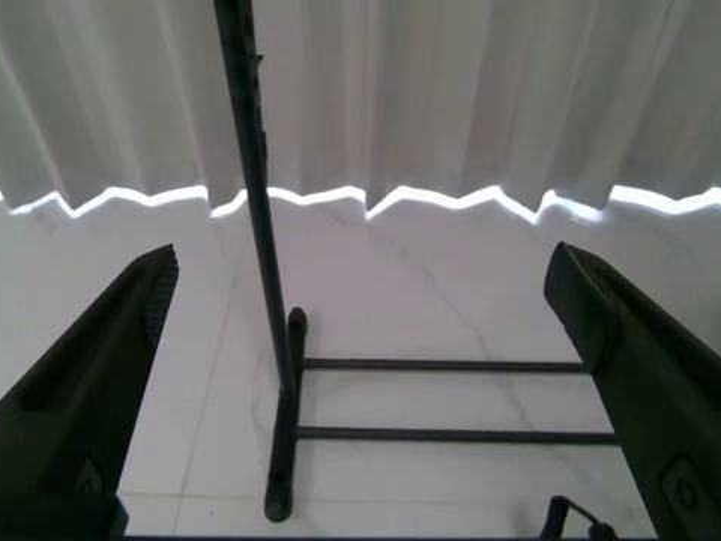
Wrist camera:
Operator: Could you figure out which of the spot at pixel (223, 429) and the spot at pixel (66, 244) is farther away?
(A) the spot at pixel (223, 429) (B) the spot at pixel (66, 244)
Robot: B
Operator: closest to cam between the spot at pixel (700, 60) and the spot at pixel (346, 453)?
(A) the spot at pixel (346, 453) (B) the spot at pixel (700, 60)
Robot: A
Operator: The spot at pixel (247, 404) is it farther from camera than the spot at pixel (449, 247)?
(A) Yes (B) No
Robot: B
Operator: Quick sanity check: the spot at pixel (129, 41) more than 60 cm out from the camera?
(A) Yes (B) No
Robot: A
